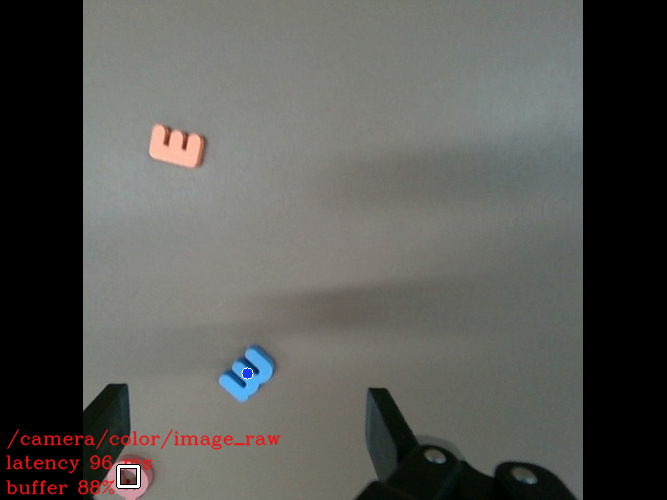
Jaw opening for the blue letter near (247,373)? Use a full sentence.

The blue letter near (247,373) measures 2.4cm across.

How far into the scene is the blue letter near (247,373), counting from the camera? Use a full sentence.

The camera is separated from the blue letter near (247,373) by 27.5cm.

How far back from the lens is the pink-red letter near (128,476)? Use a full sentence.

From where the picture was taken, the pink-red letter near (128,476) is about 31.3cm away.

